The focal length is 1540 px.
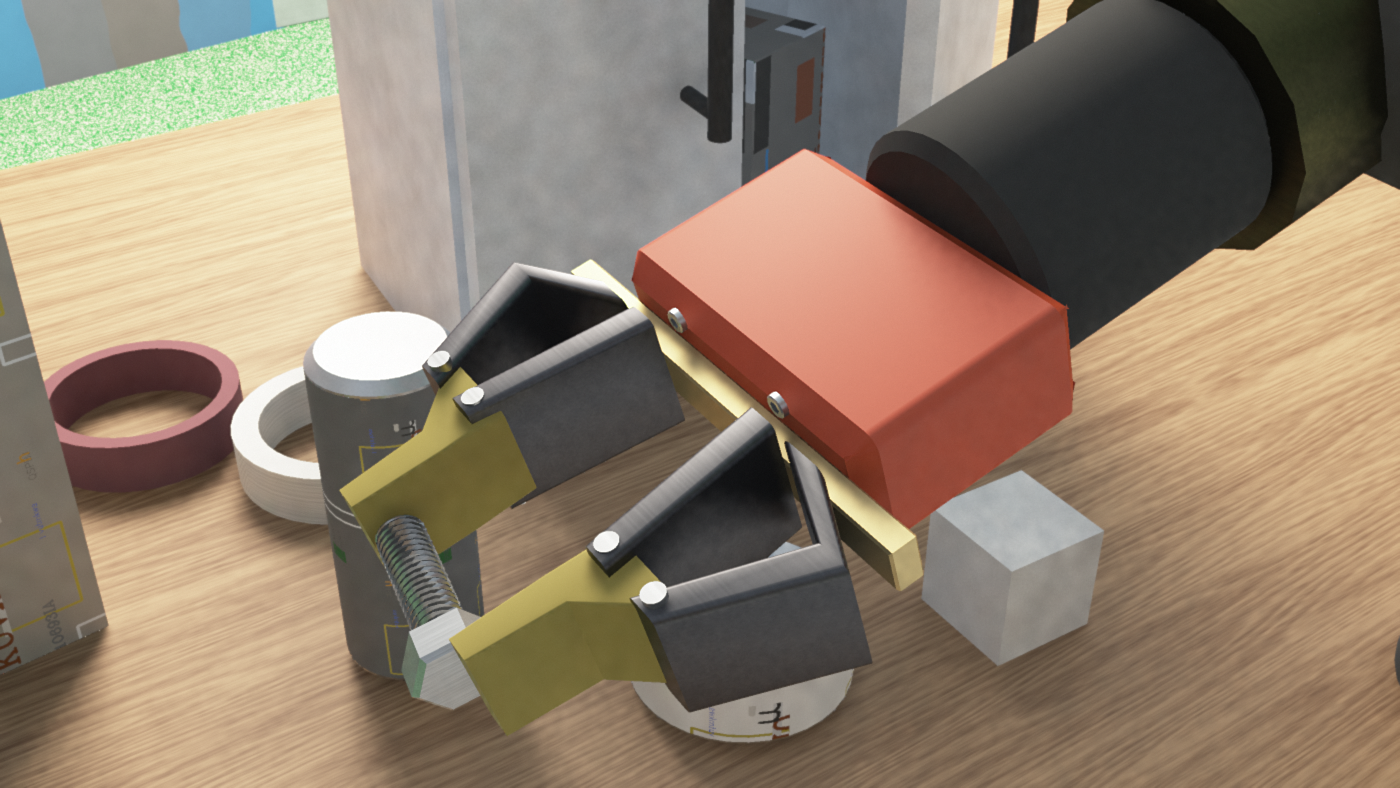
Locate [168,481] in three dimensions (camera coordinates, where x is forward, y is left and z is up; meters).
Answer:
(0.683, 0.236, -0.039)

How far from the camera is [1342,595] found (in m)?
0.62

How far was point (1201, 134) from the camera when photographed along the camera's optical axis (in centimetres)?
29.9

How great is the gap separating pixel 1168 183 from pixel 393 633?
0.36m

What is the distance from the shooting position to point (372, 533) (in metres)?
0.29

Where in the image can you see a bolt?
(426, 613)

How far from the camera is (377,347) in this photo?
0.53m

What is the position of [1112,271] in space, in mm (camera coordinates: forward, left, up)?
(297, -79, 24)

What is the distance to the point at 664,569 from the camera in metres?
0.27

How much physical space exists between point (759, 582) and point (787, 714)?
30.9 cm

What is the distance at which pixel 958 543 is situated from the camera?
0.59m

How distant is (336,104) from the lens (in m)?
1.06

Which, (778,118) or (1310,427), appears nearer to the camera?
(1310,427)

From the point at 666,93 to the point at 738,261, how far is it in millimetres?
397

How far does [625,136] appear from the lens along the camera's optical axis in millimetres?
688

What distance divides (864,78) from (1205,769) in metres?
0.45

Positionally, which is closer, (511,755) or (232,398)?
(511,755)

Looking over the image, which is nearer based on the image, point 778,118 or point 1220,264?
point 778,118
